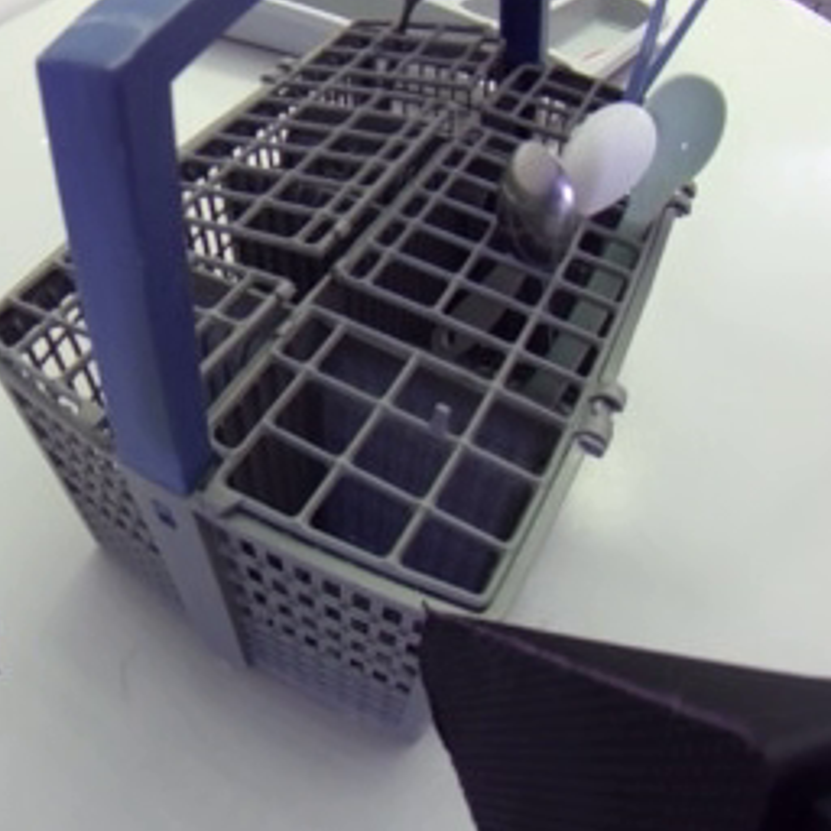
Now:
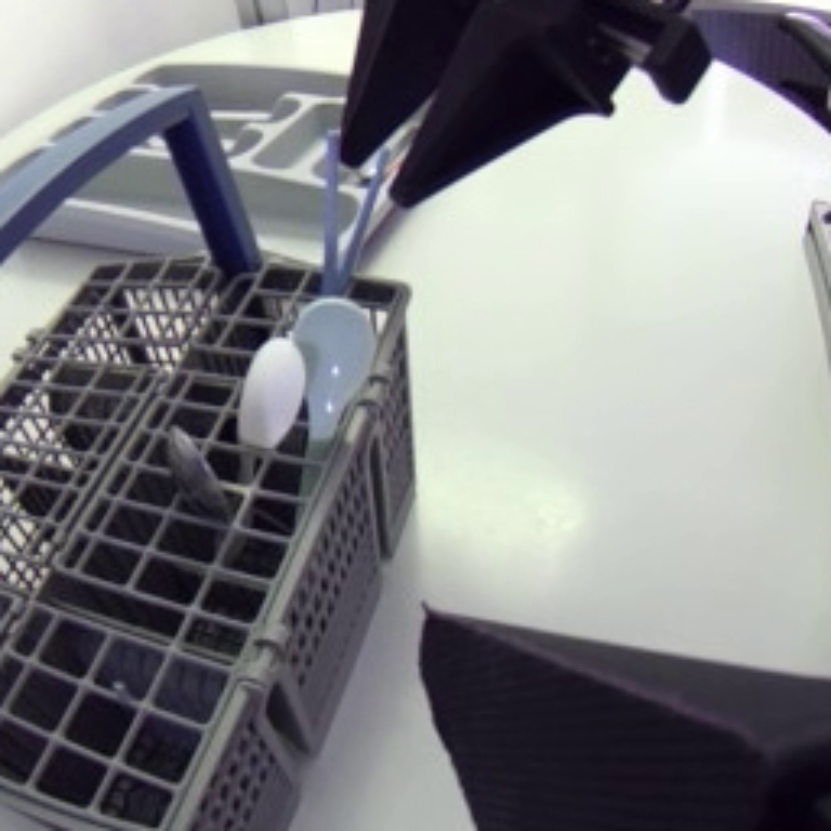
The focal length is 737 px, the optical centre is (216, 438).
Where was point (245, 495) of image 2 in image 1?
[567, 250]
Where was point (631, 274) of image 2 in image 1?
[814, 219]
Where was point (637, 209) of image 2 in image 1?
[820, 166]
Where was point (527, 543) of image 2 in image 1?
[719, 429]
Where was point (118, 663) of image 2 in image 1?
[414, 396]
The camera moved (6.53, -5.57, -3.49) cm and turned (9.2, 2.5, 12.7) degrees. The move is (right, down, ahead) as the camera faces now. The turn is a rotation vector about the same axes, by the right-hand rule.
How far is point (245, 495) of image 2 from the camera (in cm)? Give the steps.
Same point in image 1: (567, 250)
Lens distortion: too large to triangulate
Depth by eye ≈ 22.0 cm
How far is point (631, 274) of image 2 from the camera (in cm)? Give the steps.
Same point in image 1: (814, 219)
Lens distortion: too large to triangulate
Depth by eye ≈ 41.8 cm
